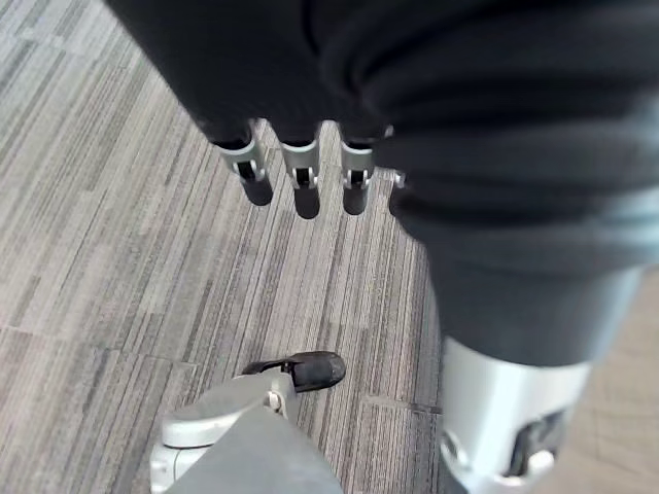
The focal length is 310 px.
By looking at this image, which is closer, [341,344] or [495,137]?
[495,137]

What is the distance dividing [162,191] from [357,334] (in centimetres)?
44.3

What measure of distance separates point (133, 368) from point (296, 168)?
0.50 metres

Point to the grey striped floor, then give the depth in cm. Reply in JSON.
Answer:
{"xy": [124, 205], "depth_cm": 54.9}

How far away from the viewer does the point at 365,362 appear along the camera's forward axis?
1.845 ft

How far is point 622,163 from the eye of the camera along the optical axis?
0.04 metres

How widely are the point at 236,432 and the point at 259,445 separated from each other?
0.02 m

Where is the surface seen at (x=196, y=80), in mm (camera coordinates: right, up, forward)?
(-34, 43, 76)

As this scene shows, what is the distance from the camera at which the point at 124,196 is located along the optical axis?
1.811 feet

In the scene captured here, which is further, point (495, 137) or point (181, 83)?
point (181, 83)

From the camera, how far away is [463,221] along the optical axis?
56 mm

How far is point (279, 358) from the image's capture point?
534 millimetres

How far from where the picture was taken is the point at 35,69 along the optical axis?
1.884 ft

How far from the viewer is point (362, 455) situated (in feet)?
1.71

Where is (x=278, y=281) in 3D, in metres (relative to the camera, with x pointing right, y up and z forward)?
(-0.109, -0.045, 0.570)

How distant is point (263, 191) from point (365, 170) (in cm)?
5.9

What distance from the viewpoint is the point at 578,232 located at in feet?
0.15

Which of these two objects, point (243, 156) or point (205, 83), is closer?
point (205, 83)
